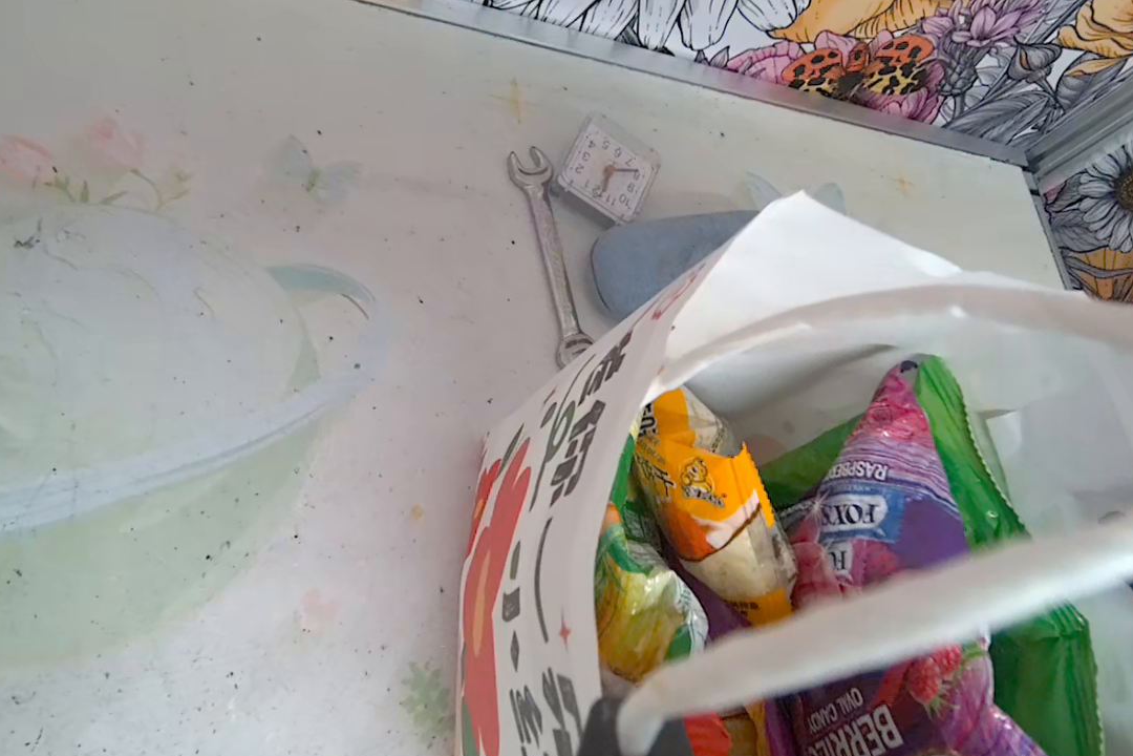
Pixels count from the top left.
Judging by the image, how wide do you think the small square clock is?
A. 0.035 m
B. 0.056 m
B
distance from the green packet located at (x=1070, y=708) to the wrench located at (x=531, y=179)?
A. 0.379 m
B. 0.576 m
A
